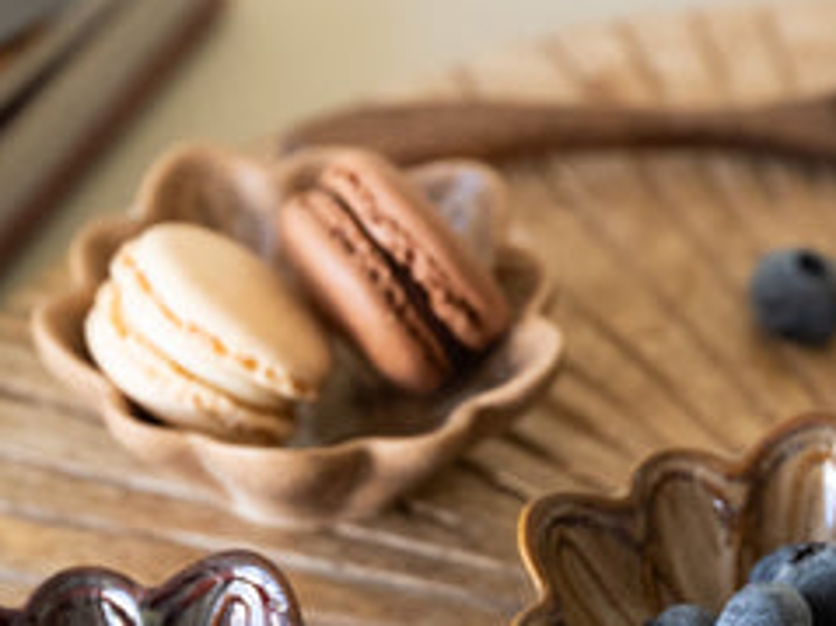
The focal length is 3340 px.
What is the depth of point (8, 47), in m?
0.615
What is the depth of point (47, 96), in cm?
61.7
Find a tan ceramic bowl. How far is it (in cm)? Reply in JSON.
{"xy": [722, 550], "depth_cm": 50.2}
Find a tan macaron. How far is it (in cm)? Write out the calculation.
Pixel: (204, 333)
Edge pixels: (110, 267), (309, 400)
Apparent size = sqrt((309 - 110)^2 + (400 - 267)^2) = 239 px
Actual size: about 3.7 cm
Distance from the camera = focal length * actual size / apparent size = 3340 * 3.7 / 239 = 51.7 cm
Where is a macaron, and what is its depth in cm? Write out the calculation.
Pixel: (390, 271)
Edge pixels: (306, 169), (470, 361)
Apparent size = sqrt((470 - 306)^2 + (361 - 169)^2) = 253 px
Actual size: about 3.9 cm
Distance from the camera = focal length * actual size / apparent size = 3340 * 3.9 / 253 = 51.5 cm
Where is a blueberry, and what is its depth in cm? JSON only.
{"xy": [827, 582], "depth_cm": 47.0}
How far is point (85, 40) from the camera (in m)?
0.633
